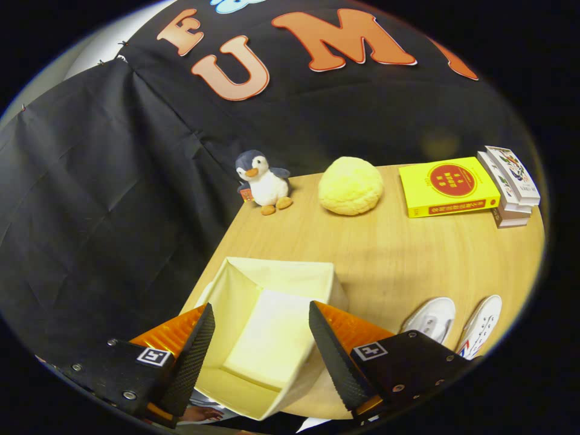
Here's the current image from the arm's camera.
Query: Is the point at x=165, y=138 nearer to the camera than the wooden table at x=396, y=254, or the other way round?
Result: wooden table at x=396, y=254
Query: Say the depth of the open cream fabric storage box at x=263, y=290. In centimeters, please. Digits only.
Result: 41.3
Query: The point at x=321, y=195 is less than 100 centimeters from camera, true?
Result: Yes.
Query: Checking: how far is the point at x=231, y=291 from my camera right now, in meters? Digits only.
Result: 0.328
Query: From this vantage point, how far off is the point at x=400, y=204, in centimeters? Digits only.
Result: 46.1
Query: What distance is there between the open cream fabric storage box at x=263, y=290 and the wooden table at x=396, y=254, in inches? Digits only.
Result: 12.1
